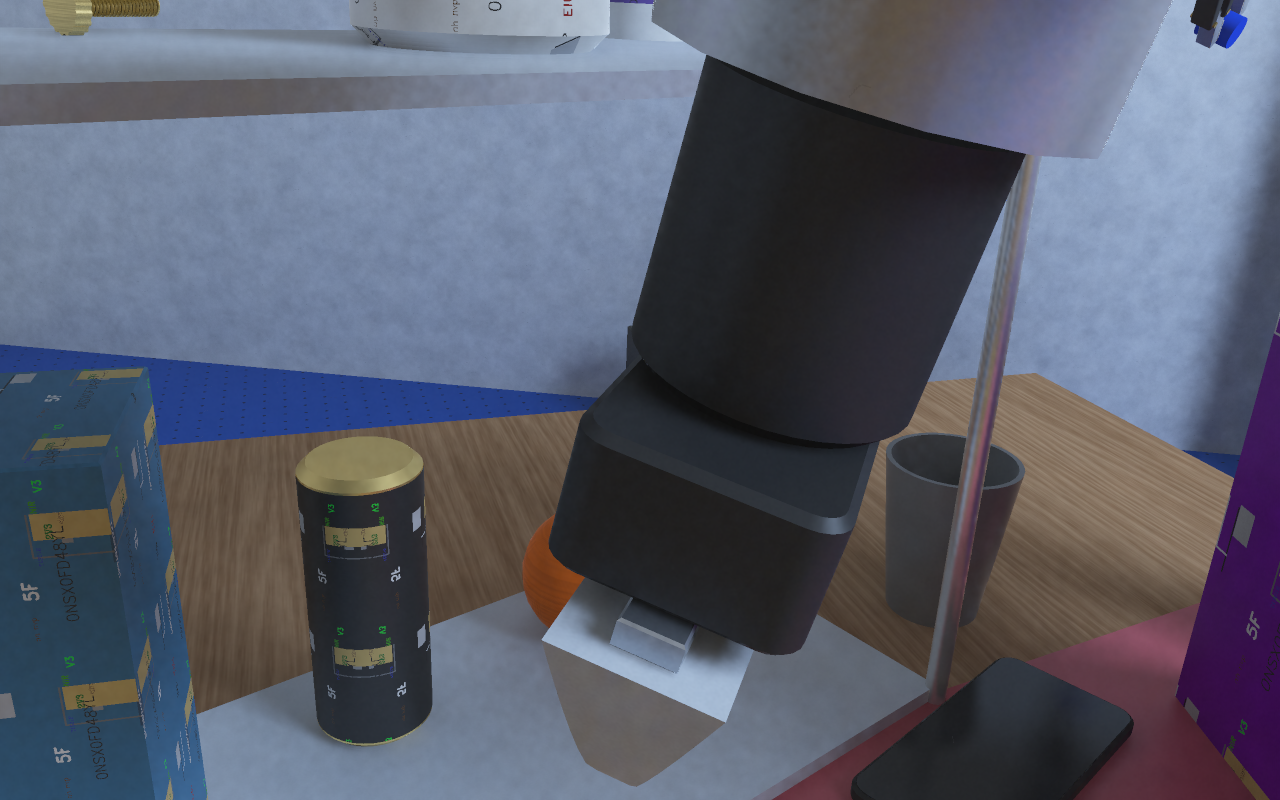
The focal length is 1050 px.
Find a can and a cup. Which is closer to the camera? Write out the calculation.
Can: at (366, 587), depth ≈ 44.4 cm
Cup: at (932, 518), depth ≈ 57.1 cm
Compare the depths: 44.4 < 57.1
Closer: can
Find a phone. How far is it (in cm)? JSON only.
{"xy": [1001, 742], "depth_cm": 49.8}
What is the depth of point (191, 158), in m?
2.885
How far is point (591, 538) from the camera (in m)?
0.170
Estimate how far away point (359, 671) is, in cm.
45.8
